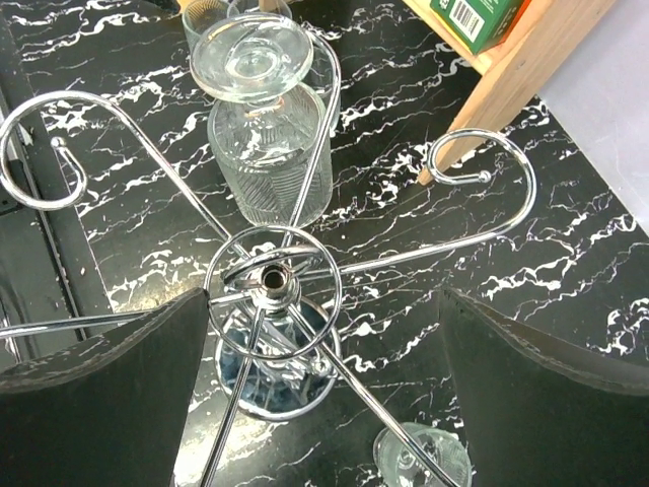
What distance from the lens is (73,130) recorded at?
0.53 m

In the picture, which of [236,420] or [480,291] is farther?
[480,291]

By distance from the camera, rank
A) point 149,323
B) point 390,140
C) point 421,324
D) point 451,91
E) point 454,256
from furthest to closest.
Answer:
point 451,91, point 390,140, point 454,256, point 421,324, point 149,323

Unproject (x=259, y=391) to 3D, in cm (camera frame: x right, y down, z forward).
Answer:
(-7.6, 15.6, 43.2)

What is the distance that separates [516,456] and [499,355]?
0.02 metres

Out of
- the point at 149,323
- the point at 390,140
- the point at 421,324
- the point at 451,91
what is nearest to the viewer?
the point at 149,323

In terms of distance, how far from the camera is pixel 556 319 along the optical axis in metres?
0.52

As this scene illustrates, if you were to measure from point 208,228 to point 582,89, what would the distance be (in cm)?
57.1

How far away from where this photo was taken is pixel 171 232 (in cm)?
49.8

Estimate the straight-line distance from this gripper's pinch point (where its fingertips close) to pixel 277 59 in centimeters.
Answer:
11.1

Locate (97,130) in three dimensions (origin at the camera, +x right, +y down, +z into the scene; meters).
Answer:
(-0.313, -0.159, 0.533)

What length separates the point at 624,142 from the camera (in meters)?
0.56

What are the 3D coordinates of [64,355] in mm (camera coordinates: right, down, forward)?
(-58, 24, 86)

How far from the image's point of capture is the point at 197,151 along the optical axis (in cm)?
54.1

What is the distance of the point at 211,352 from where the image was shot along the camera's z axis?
1.494 ft

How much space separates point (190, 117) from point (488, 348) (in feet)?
1.82

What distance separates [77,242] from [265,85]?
42.2 cm

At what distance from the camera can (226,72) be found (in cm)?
17.9

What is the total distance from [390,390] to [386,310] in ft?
0.31

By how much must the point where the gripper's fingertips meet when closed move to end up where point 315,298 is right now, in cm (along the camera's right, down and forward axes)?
(-1.4, 4.3, 34.3)

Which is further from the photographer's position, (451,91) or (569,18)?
(451,91)

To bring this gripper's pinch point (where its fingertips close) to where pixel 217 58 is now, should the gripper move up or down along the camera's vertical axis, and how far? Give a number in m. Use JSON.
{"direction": "up", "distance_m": 0.106}

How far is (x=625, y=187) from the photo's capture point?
0.58 metres

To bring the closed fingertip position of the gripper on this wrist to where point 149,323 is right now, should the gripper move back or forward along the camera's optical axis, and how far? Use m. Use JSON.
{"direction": "back", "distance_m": 0.043}

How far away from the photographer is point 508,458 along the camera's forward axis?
0.303ft

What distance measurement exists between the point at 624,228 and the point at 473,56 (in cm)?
39.7

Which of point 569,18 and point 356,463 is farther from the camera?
point 356,463
